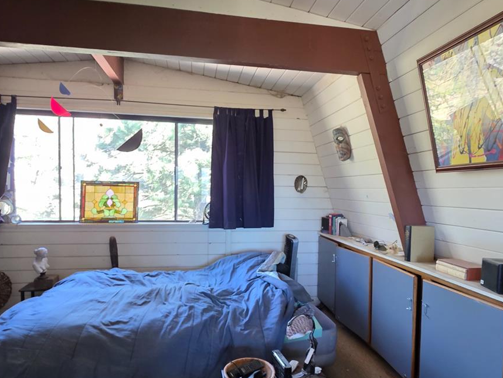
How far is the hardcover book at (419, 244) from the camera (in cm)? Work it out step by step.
Edge pixels: (419, 225), (419, 263)
True span ≈ 25.8 cm
Span in the image = 263 - 225 = 38 px
Focal length ≈ 330 px
Depth = focal length * true span / span in the image = 330 * 25.8 / 38 = 224.1 cm
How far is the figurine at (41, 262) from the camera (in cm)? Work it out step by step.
Edge pixels: (40, 246), (40, 277)
True span ≈ 27.0 cm
Span in the image = 277 - 246 = 31 px
Depth = focal length * true span / span in the image = 330 * 27.0 / 31 = 287.4 cm
